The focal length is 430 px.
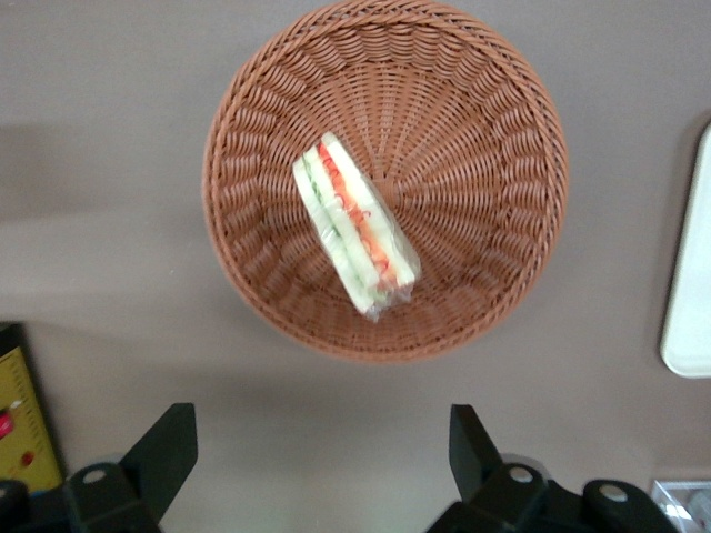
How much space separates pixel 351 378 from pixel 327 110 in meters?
0.27

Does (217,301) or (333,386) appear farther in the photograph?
(333,386)

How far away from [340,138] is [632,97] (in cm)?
25.2

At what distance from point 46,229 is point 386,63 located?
0.36 meters

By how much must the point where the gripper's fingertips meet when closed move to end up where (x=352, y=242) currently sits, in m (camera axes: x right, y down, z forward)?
(0.008, -0.074, 0.145)

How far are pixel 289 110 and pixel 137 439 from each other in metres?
0.41

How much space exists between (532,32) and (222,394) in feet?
1.51

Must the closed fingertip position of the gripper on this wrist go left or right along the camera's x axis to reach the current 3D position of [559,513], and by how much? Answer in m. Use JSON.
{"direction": "right", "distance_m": 0.058}

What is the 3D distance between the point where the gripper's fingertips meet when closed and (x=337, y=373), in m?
0.30

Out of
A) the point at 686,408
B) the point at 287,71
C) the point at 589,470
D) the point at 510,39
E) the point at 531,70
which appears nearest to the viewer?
the point at 531,70

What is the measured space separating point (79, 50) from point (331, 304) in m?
0.31

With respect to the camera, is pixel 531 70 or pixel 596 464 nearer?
pixel 531 70

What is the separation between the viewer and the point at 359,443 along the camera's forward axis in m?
0.49

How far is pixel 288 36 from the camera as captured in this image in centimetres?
30.8

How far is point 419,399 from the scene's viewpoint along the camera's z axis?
1.545 ft

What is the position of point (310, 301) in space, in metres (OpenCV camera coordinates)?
(-0.046, 0.028, 0.410)

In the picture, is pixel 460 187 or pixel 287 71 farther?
pixel 460 187

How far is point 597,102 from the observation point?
368 mm

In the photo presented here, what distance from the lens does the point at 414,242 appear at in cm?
39.7

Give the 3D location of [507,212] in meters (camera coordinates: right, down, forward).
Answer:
(0.132, -0.053, 0.381)

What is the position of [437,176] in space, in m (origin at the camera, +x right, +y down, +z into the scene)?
(0.069, -0.084, 0.377)

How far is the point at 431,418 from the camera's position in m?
0.48

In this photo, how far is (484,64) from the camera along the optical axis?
0.32 metres

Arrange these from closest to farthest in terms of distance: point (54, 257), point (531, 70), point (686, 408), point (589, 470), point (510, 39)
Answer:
point (531, 70) < point (510, 39) < point (54, 257) < point (686, 408) < point (589, 470)

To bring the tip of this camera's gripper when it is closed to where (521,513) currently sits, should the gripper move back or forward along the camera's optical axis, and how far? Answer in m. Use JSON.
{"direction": "back", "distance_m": 0.074}

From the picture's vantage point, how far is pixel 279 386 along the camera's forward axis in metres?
0.47

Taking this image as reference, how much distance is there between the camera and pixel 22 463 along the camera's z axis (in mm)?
448
